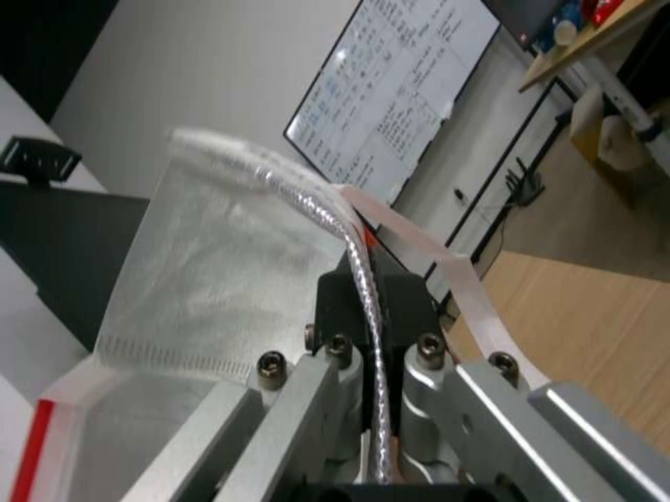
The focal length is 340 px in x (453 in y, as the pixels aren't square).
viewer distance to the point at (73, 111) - 2.50m
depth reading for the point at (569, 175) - 2.25m
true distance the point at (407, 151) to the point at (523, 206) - 0.97m
